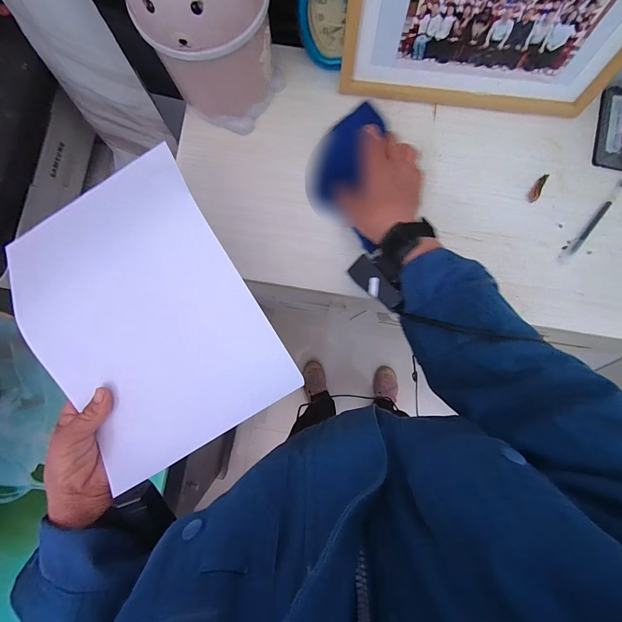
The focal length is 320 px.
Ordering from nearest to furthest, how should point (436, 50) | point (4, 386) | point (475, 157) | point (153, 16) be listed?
1. point (153, 16)
2. point (436, 50)
3. point (475, 157)
4. point (4, 386)

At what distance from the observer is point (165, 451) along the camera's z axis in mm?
313

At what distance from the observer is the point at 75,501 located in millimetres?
287

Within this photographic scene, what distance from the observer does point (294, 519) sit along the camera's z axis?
211mm

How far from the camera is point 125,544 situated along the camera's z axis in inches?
11.25

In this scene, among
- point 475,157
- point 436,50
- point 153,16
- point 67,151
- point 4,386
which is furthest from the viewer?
point 4,386

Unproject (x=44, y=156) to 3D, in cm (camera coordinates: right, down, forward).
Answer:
(-37.6, -21.8, 44.9)

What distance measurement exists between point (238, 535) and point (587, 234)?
1.680 feet

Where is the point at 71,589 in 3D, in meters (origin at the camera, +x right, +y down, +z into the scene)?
(-0.200, 0.233, 0.265)

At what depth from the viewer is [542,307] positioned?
0.409 m

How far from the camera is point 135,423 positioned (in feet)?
1.041

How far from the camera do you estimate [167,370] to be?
1.081ft

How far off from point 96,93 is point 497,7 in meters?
0.476

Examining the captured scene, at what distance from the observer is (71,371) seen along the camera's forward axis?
31.8cm

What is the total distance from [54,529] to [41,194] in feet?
1.440

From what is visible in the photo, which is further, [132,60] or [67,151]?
[67,151]

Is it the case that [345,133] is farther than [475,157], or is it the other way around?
[475,157]

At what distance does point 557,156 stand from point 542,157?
0.019 meters

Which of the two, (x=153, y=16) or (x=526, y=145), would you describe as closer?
(x=153, y=16)

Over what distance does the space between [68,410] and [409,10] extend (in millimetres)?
544

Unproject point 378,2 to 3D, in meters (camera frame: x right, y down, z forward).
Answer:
(0.072, -0.326, 0.335)

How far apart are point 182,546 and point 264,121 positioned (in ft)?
1.546

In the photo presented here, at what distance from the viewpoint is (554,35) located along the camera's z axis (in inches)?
13.40
